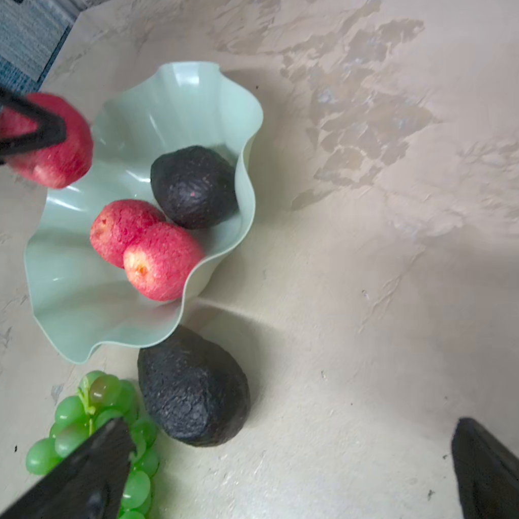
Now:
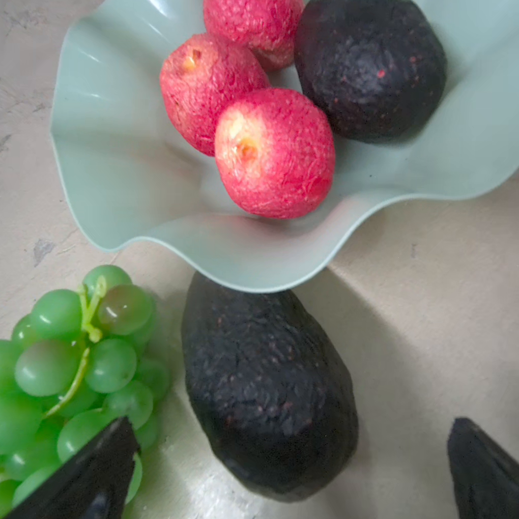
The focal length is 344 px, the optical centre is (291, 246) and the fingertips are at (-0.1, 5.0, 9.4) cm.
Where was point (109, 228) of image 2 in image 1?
[82, 349]
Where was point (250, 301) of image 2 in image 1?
[164, 349]
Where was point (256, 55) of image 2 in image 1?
[140, 204]
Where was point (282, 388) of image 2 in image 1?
[185, 382]
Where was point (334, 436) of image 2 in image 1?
[226, 394]
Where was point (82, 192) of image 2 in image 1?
[62, 337]
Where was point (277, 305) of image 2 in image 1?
[178, 344]
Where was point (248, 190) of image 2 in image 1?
[151, 290]
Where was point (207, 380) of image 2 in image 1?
[152, 399]
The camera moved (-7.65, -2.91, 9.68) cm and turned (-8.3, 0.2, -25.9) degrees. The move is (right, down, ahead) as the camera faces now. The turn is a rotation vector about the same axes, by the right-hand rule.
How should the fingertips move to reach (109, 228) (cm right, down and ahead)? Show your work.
Match in image 1: (82, 349)
Lens distortion: small, but non-square pixels can throw off triangulation
Estimated depth: about 13.8 cm
Right of the camera = (x - centre x) * depth / focal length = (109 - 291) * 13.8 / 344 = -7.3 cm
Down from the camera = (y - centre y) * depth / focal length = (228 - 246) * 13.8 / 344 = -0.7 cm
Offset = (right, down, depth) - fingertips = (-7.3, -0.7, 13.8) - (-0.1, 5.0, 9.4) = (-7.2, -5.7, 4.4) cm
Between the fingers? no
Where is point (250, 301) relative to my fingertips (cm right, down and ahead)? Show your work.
Match in image 1: (164, 349)
Lens distortion: small
Without the rotation = (164, 349) rotated by (8.3, -0.2, 25.9) degrees = (144, 234)
Shift in x = 144 - 250 = -106 px
Pixels from centre = 144 - 291 = -147 px
Depth = (focal length * move right - pixels from centre * move ahead) / shift = (344 * (-7.65) - (-147) * 9.68) / (-106) = (-2631.6 - (-1422.96)) / (-106) = -1208.64 / (-106) = 11.4 cm
Right of the camera = (x - centre x) * depth / focal length = (250 - 291) * 11.4 / 344 = -1.4 cm
Down from the camera = (y - centre y) * depth / focal length = (301 - 246) * 11.4 / 344 = 1.8 cm
Offset = (right, down, depth) - fingertips = (-1.4, 1.8, 11.4) - (-0.1, 5.0, 9.4) = (-1.3, -3.2, 2.0) cm
Between the fingers? no
